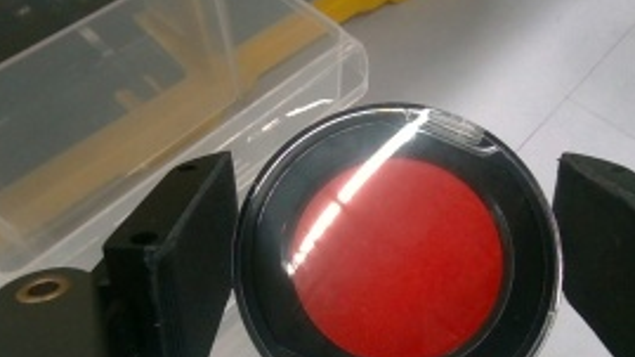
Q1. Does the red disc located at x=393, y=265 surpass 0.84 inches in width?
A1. Yep.

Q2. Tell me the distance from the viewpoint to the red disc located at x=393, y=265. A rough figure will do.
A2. I'd say 9 centimetres.

